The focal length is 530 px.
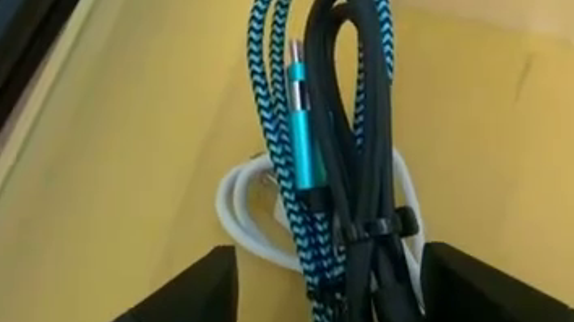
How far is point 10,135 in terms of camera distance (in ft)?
0.495

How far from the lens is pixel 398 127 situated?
150 millimetres

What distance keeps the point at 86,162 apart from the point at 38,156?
1.5 centimetres

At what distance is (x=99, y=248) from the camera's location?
5.44 inches

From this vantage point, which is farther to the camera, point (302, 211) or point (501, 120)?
point (501, 120)

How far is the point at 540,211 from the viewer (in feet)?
0.458

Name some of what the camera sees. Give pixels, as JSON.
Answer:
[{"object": "teal cable", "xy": [292, 107]}, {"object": "white cable", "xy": [242, 211]}]

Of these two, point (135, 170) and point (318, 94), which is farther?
point (135, 170)

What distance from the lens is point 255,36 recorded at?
0.399 feet

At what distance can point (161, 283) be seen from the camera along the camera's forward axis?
0.134 meters

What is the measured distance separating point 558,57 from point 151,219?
0.417 ft

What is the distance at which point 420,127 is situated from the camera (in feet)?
0.490

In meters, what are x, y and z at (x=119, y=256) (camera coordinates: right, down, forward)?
(-0.044, 0.025, 0.137)

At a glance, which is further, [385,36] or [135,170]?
[135,170]

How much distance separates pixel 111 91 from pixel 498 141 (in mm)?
112

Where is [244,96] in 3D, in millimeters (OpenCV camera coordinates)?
(-13, -19, 153)

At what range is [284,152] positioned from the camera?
114 millimetres

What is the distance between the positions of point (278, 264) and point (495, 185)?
6.3cm
